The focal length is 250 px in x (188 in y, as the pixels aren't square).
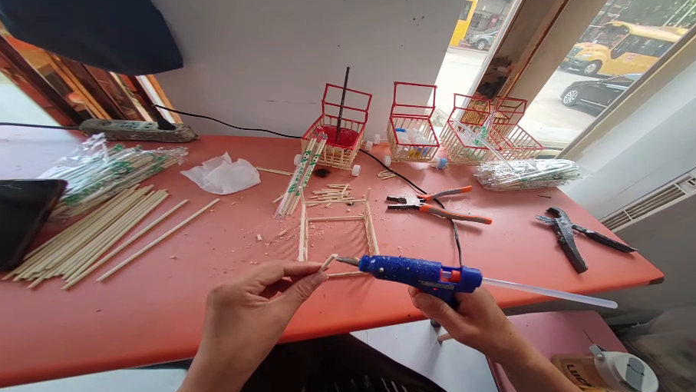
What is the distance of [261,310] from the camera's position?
19.6 cm

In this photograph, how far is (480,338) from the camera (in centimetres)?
18.1

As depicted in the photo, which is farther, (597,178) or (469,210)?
(597,178)

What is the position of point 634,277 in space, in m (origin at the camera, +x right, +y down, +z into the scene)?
(0.491, 0.183, 0.332)

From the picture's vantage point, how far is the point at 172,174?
0.498 meters

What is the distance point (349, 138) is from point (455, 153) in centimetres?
25.0

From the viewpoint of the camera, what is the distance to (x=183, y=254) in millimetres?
360

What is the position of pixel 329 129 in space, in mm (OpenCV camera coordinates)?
(-34, -182, 558)

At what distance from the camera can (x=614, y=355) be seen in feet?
1.162

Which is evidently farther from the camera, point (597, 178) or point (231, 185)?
point (597, 178)

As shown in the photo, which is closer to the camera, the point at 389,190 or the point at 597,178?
the point at 389,190

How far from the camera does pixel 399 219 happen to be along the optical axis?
42.4 centimetres

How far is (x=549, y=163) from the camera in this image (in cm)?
50.8

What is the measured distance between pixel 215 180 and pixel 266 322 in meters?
0.360

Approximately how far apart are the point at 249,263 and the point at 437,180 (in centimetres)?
43.0

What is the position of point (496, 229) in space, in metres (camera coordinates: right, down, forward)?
(0.277, 0.081, 0.415)

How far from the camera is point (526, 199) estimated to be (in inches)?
19.75

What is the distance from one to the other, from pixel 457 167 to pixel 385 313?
0.473 meters

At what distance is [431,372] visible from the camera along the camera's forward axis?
74.7cm

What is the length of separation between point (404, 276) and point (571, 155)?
127.2 centimetres

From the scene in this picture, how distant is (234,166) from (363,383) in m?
0.511
